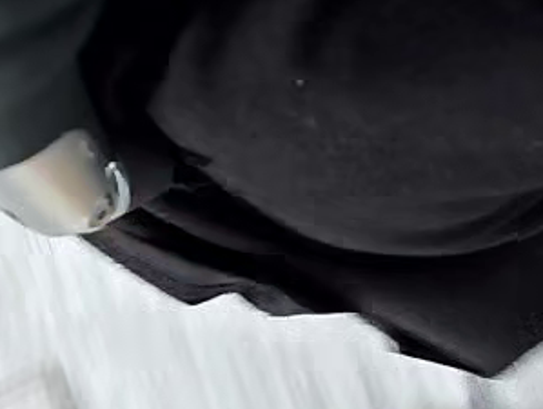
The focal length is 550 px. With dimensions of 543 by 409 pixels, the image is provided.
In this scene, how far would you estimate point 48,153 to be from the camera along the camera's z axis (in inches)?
4.04

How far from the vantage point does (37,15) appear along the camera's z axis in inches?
2.68

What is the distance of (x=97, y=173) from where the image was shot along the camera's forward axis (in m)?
0.12

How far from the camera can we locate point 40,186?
11.3 cm

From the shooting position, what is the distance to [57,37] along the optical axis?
73 millimetres

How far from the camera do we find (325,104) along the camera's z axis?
8.7cm

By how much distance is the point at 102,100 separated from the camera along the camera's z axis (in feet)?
0.36

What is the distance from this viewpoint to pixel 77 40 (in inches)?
3.01
